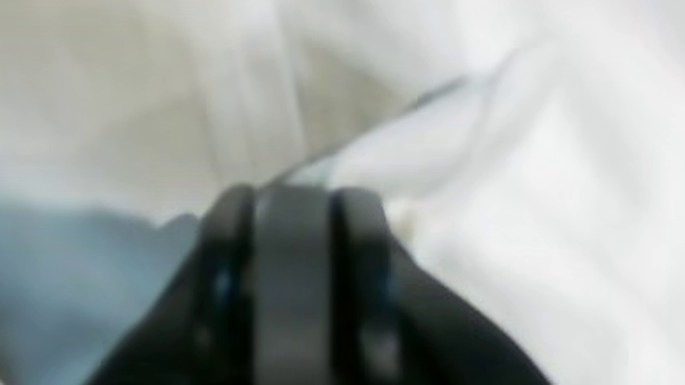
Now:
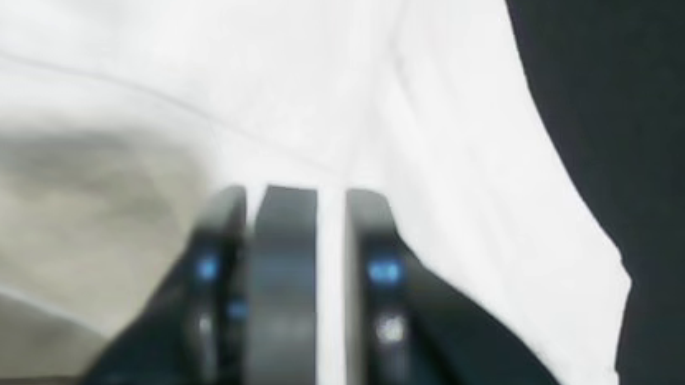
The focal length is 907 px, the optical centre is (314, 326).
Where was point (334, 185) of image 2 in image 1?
out of view
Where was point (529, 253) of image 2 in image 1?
out of view
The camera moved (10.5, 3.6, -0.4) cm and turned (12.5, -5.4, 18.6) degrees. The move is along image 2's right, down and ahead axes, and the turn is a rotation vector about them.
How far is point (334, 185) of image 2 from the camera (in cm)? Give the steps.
Same point in image 1: out of view, so can't triangulate
Estimated depth ≈ 18.0 cm
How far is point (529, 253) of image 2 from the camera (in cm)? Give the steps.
Same point in image 1: out of view, so can't triangulate
Estimated depth ≈ 19.4 cm
